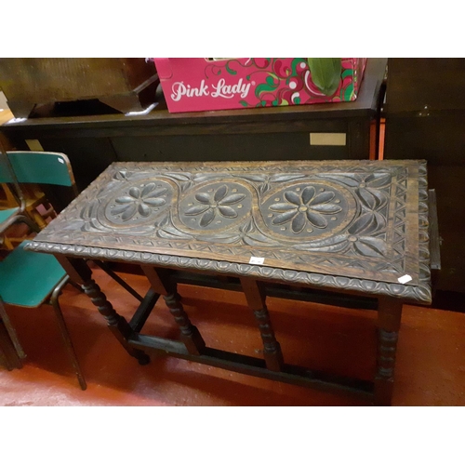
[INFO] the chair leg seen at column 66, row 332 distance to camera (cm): 164
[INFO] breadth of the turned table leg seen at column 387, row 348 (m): 0.04
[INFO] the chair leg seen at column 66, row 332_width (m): 0.02
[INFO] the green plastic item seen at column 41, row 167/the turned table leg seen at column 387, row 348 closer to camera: turned table leg
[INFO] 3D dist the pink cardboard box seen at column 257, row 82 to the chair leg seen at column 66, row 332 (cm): 97
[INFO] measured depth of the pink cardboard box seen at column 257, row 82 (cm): 143
